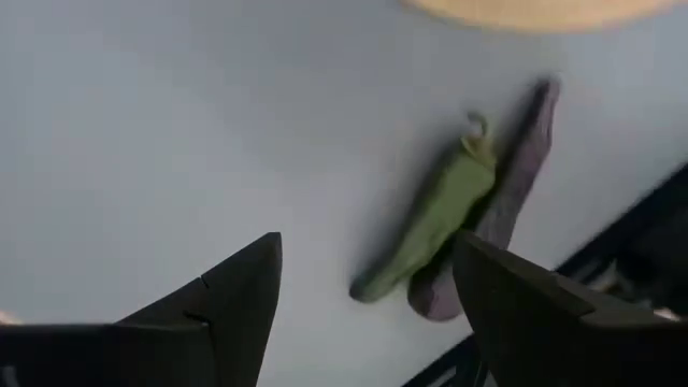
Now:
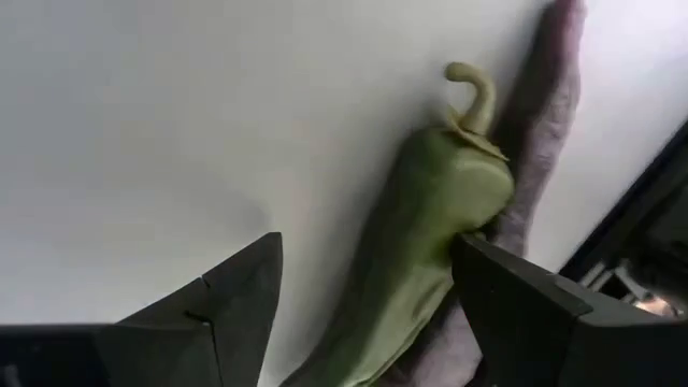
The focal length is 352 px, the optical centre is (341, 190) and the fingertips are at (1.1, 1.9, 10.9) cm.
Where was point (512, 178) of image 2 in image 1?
[498, 177]
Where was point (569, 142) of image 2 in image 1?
[546, 164]
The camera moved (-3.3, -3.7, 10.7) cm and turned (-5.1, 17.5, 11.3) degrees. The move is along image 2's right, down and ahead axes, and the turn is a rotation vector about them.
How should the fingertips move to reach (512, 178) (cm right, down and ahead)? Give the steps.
In image 1: (498, 177)
Lens distortion: small
Without the rotation = (498, 177) rotated by (5.1, -17.5, -11.3) degrees = (375, 129)
Shift in x = 375 - 512 = -137 px
Pixels from centre = 375 - 341 = 34 px
Depth = (focal length · move right - pixels from centre · move ahead) / shift = (352 · (-3.3) - 34 · 10.7) / (-137) = (-1161.6 - 363.8) / (-137) = -1525.4 / (-137) = 11.1 cm
Right of the camera = (x - centre x) · depth / focal length = (512 - 341) · 11.1 / 352 = 5.4 cm
Down from the camera = (y - centre y) · depth / focal length = (178 - 190) · 11.1 / 352 = -0.4 cm
Offset = (right, down, depth) - fingertips = (5.4, -0.4, 11.1) - (1.1, 1.9, 10.9) = (4.3, -2.3, 0.2) cm
Is that point where the fingertips would close? no
